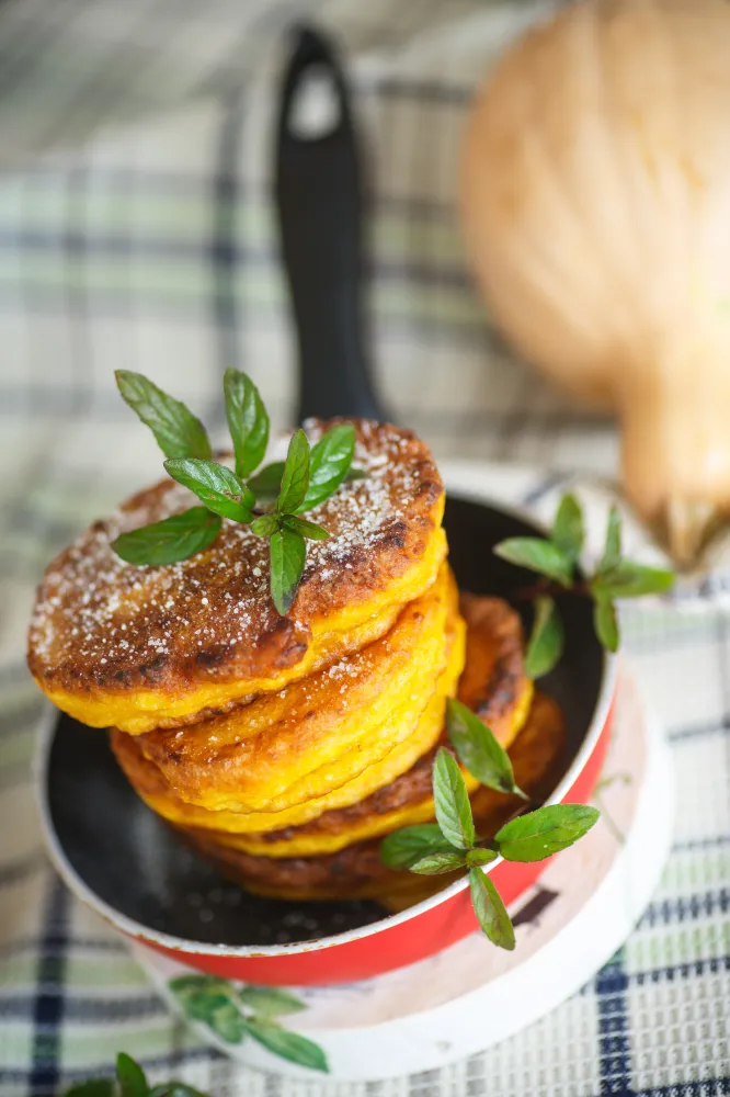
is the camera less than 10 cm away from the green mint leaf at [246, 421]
No
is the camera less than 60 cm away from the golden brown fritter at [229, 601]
Yes
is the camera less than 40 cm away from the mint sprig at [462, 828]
Yes
